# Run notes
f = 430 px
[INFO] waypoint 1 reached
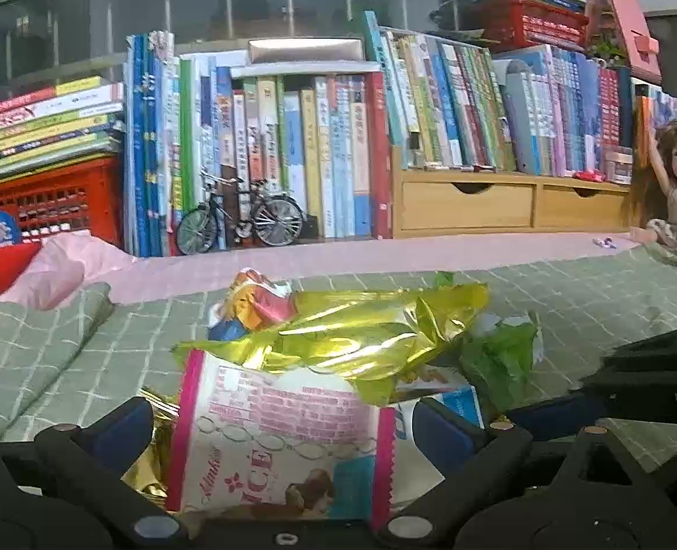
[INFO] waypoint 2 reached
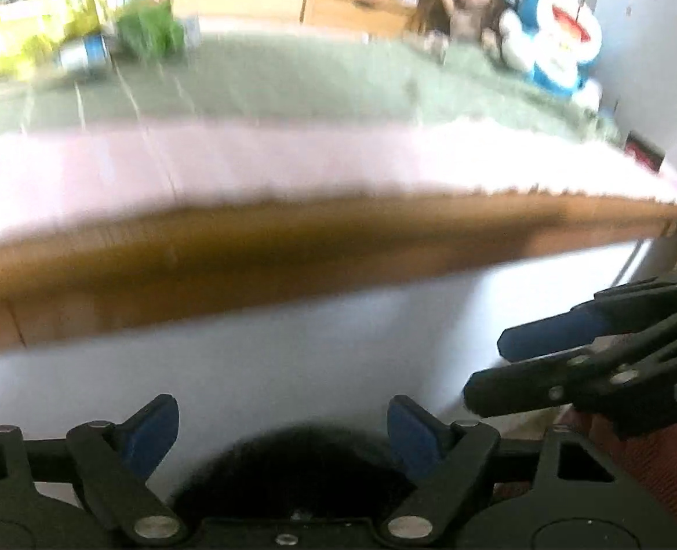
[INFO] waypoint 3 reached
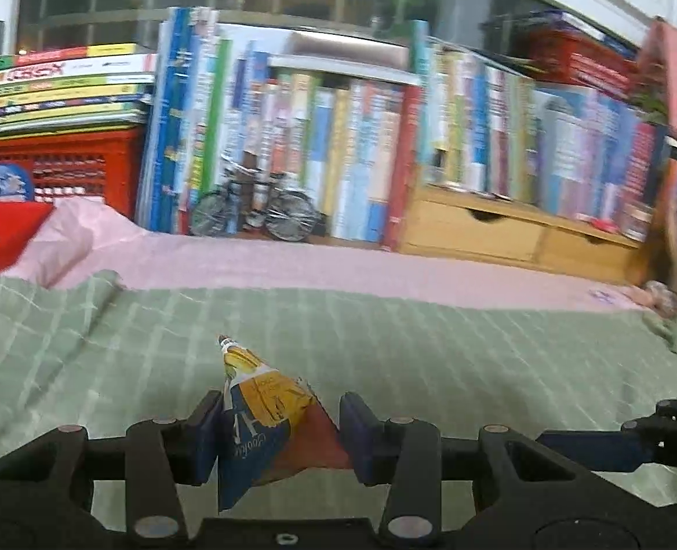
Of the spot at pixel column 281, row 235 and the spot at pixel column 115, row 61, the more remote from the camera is the spot at pixel column 281, row 235.
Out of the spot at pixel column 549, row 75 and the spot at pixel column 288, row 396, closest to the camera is the spot at pixel column 288, row 396.
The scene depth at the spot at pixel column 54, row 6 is fifty-nine centimetres.
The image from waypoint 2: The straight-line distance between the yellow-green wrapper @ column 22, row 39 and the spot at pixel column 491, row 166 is thirty-two centimetres.
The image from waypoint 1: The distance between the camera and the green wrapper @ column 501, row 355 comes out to twenty-two centimetres.
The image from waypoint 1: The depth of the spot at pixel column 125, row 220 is forty-nine centimetres.
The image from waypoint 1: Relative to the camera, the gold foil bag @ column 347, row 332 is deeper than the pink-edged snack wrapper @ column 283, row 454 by seven centimetres.
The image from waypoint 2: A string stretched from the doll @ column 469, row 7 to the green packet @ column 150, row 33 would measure sixty-three centimetres.
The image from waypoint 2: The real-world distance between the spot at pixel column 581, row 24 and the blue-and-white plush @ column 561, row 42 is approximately six centimetres.
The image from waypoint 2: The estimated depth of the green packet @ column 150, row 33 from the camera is twenty-six centimetres.
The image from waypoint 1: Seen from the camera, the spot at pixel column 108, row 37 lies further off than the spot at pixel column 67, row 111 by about twenty-four centimetres.
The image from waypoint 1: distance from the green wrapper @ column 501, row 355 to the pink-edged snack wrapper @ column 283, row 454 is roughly fourteen centimetres
